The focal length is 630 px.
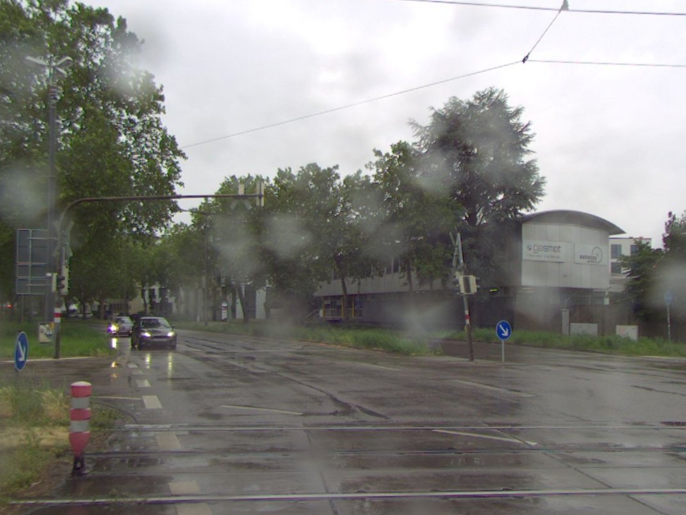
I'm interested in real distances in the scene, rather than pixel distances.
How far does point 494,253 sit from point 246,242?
76.5ft

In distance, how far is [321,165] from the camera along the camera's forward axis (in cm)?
5215

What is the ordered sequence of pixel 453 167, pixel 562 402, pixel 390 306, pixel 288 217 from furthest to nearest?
1. pixel 390 306
2. pixel 288 217
3. pixel 453 167
4. pixel 562 402

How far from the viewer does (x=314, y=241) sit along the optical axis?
55592mm

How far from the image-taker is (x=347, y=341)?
98.4ft

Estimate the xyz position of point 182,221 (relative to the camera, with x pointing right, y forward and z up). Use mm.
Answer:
(-19175, 75068, 4095)

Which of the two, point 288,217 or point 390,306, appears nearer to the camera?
point 288,217

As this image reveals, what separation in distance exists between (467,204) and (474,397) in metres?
32.3

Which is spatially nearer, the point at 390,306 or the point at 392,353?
the point at 392,353

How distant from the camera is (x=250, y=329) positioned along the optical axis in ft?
151

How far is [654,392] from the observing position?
11.7 meters

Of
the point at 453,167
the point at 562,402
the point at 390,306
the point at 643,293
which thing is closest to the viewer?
the point at 562,402

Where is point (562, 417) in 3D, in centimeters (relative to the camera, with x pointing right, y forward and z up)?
(318, 904, -223)

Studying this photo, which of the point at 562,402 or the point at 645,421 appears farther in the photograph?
the point at 562,402

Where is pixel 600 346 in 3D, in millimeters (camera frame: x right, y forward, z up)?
(10892, 26476, -3628)

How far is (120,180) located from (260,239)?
2892 cm

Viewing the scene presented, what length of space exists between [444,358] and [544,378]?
6.63 metres

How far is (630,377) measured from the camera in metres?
14.2

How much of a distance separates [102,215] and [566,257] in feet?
114

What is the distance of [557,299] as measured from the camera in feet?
150

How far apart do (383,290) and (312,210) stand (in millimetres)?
21916

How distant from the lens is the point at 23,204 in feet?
94.0

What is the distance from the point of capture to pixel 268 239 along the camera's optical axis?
198 feet
